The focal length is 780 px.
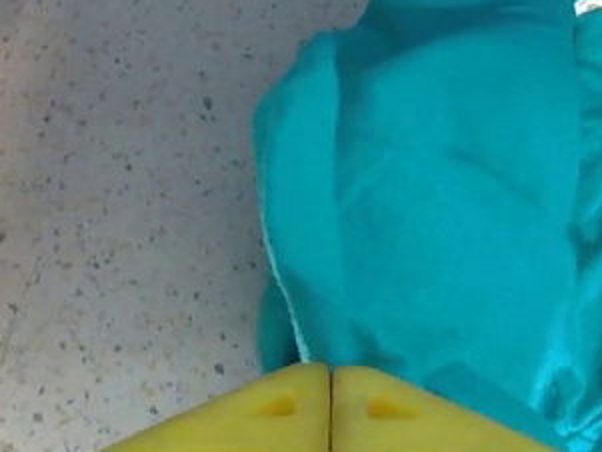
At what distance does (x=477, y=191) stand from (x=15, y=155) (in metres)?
0.180

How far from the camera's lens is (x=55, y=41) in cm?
31.6

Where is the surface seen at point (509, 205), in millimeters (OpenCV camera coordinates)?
(65, -7, 244)

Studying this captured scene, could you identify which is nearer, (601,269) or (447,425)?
(447,425)

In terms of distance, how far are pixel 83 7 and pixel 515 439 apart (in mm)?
291

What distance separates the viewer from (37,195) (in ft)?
1.003

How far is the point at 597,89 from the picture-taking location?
306 mm

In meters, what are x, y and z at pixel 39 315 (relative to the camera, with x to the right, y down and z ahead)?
(-0.098, 0.032, 0.299)

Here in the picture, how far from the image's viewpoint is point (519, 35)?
0.850 feet

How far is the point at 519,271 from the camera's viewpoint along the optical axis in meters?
0.243

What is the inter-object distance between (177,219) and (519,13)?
0.502 feet

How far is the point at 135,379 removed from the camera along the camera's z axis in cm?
29.9

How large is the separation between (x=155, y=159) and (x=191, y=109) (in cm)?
2.5

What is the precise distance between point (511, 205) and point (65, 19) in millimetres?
197

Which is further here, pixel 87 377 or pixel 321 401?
pixel 87 377

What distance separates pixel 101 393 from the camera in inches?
11.71

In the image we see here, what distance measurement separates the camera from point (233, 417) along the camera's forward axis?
3.14 inches

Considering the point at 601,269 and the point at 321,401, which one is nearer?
the point at 321,401

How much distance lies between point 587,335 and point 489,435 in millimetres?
231

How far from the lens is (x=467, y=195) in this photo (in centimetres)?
23.9

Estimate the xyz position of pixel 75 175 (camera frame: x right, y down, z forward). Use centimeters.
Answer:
(-8.9, -2.1, 30.9)
